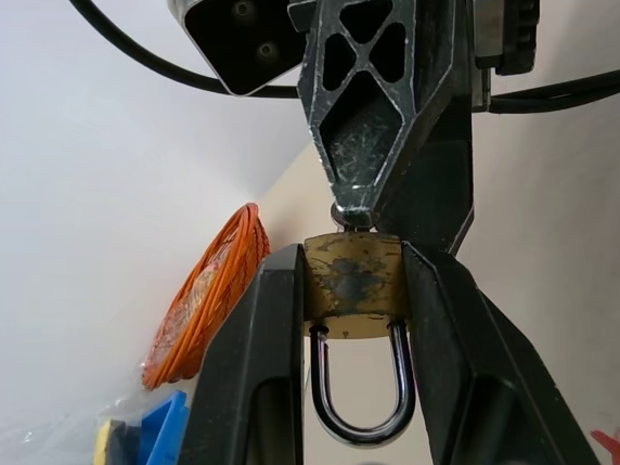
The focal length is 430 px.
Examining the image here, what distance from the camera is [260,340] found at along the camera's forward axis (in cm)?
6.4

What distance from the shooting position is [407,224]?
0.115 metres

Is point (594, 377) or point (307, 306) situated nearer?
point (307, 306)

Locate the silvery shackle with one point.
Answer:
(362, 414)

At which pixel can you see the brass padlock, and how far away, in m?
(351, 283), 0.089 m

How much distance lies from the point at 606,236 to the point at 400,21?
5.80 inches

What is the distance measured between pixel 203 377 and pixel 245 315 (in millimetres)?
13

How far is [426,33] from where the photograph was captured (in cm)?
8.0

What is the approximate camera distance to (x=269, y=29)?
15.2cm

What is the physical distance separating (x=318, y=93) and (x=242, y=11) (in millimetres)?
82

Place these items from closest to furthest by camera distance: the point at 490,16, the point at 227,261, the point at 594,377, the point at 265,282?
1. the point at 265,282
2. the point at 490,16
3. the point at 594,377
4. the point at 227,261

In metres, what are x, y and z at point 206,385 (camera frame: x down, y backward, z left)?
(0.022, -0.061, 0.015)

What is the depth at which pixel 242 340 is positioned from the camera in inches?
2.59

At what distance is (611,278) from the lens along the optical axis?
0.532ft

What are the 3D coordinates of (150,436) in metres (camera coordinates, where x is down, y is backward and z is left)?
(0.232, -0.484, 0.182)

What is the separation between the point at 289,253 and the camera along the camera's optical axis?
0.093 metres

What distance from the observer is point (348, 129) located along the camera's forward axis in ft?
0.279

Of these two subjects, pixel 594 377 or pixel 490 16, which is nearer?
pixel 490 16
